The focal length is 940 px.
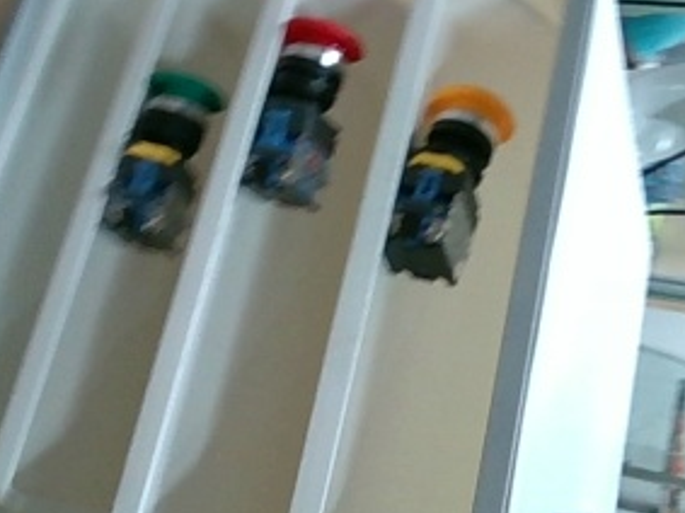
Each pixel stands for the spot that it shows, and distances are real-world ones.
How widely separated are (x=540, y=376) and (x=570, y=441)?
0.256 feet

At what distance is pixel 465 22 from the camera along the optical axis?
390 mm

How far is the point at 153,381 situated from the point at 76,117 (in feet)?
0.518

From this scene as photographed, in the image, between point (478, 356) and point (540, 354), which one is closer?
point (540, 354)

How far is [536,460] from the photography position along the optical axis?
0.328 m

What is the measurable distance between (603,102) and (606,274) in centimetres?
9.3

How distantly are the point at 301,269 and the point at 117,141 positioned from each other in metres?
0.104

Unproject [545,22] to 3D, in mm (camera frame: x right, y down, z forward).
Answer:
(85, -98, 387)

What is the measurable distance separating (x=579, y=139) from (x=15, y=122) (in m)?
0.268

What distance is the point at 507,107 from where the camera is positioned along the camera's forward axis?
0.379 meters

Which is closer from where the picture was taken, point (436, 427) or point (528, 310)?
point (528, 310)

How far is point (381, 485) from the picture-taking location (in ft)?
1.114

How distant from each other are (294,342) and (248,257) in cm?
4.0

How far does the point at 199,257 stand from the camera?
364 millimetres

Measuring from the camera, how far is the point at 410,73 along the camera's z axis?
1.214ft

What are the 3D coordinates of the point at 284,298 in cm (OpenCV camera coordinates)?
(-2.3, 1.6, 37.8)

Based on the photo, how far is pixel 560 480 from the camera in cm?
37.5

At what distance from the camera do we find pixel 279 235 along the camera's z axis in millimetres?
388

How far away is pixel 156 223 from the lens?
0.399 metres

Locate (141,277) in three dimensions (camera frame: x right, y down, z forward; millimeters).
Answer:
(-87, 8, 408)
